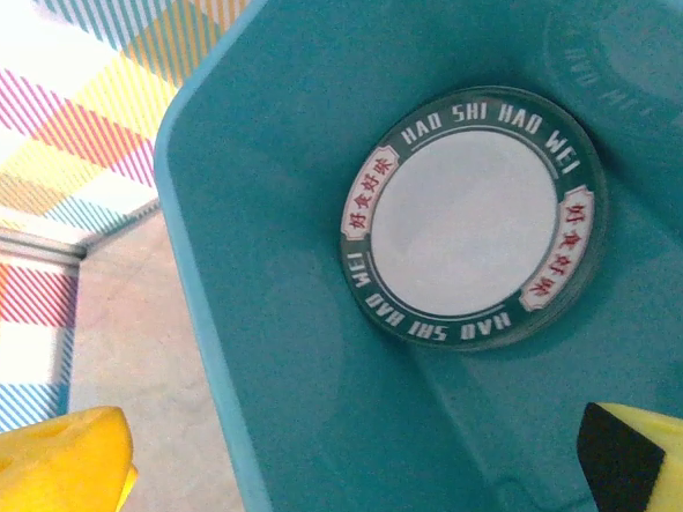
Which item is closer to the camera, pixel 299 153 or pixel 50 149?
pixel 299 153

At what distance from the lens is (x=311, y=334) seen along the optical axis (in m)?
0.27

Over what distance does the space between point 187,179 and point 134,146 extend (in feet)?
0.99

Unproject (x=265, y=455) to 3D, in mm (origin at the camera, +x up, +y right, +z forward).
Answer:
(-83, -32, 188)

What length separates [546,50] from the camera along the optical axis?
0.24 m

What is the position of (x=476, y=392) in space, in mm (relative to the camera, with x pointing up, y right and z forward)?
(-93, 93, 308)

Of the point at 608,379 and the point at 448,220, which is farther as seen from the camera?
the point at 448,220

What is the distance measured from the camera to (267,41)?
10.53 inches

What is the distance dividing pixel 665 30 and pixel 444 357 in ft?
0.77

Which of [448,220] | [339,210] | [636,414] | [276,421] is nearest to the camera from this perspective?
[636,414]

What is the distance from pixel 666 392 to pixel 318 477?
7.81 inches

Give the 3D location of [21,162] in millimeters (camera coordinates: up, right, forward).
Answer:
(109, -372, 527)

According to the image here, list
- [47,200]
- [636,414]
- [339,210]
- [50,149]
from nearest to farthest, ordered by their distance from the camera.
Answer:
[636,414], [339,210], [50,149], [47,200]

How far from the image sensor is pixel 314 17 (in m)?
0.27

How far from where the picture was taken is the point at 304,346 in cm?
25.6

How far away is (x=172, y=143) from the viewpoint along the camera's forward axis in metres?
0.27

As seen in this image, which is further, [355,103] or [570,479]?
[355,103]

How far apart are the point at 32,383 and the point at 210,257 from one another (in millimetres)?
598

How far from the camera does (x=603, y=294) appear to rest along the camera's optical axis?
278 mm

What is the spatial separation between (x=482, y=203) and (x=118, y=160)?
43.4 centimetres

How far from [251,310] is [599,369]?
0.21 meters

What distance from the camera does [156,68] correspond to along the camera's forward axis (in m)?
0.42

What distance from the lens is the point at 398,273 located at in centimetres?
33.0
